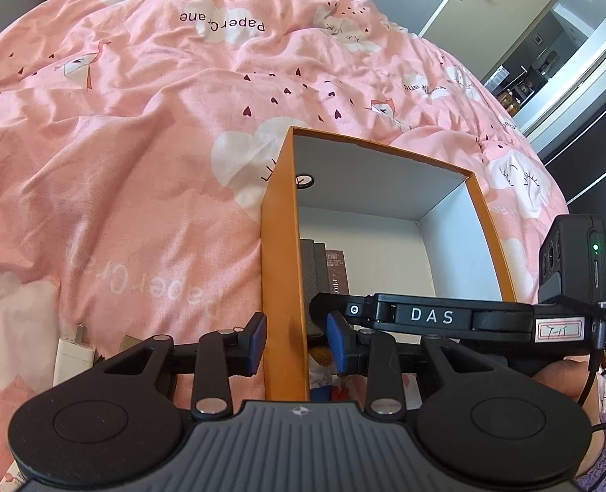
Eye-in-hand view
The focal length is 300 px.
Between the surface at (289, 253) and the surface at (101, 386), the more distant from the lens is the surface at (289, 253).
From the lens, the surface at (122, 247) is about 23 cm away.
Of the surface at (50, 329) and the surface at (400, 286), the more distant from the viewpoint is the surface at (400, 286).
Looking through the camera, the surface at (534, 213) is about 48 cm away.
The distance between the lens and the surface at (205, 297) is 25 cm.
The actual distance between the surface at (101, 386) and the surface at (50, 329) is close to 20 cm.
